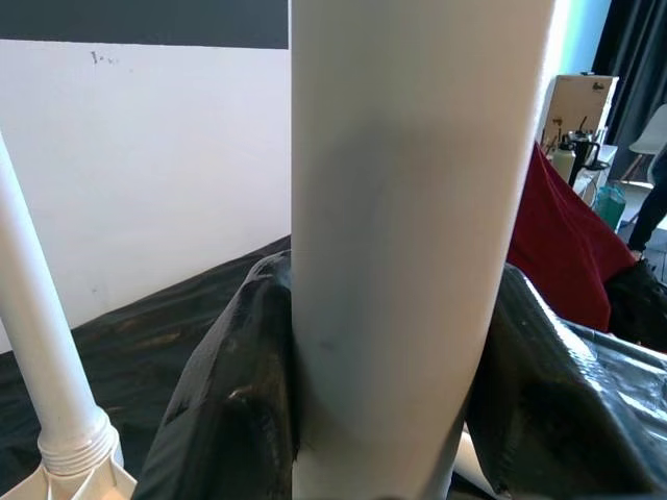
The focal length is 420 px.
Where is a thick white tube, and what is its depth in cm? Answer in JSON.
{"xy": [452, 158], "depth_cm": 5.3}
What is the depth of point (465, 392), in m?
0.067
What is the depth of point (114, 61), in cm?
65.4
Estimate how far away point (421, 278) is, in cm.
5.6
